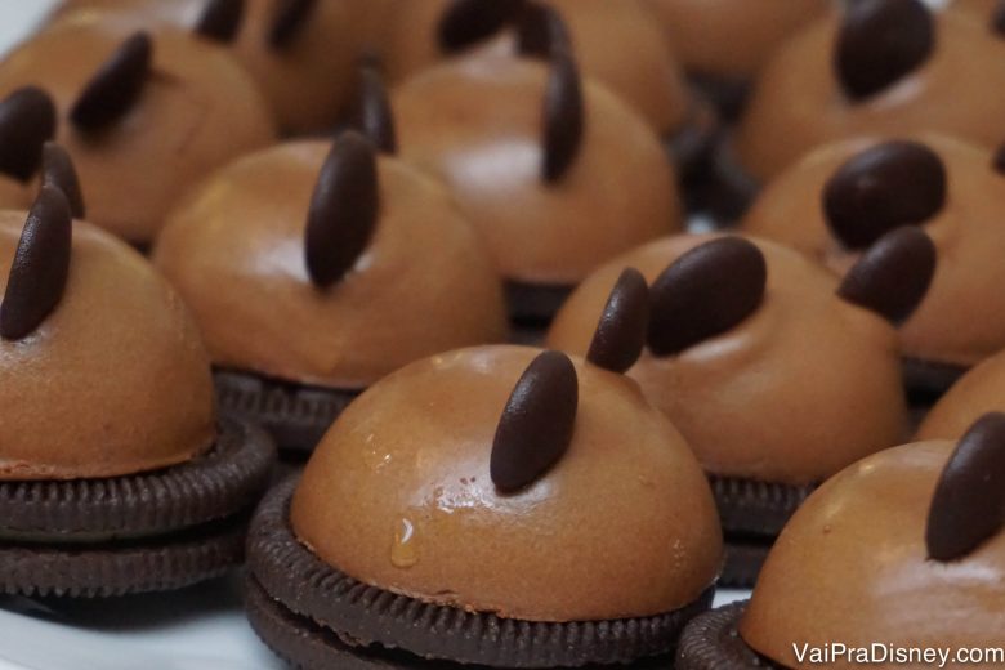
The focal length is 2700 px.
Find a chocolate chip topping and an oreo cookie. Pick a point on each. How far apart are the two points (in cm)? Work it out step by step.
Chocolate chip topping: pixel (342, 209), depth ≈ 30.7 cm
Oreo cookie: pixel (418, 626), depth ≈ 25.6 cm
Gap across the image ≈ 4.3 cm
Depth gap = 30.7 - 25.6 = 5.1 cm
Total distance = √(gap across the image² + depth gap²) = √(4.3² + 5.1²) = 6.7 cm
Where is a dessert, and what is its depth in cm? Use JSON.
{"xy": [488, 519], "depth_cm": 25.8}
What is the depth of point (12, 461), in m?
0.272
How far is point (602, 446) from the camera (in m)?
0.264
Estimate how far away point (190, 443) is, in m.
0.287
